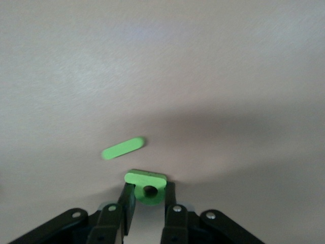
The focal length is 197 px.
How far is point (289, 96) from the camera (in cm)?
14.9
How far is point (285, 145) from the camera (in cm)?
15.4
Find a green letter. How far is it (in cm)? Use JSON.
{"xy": [145, 184], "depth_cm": 15.0}
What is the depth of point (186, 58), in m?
0.148
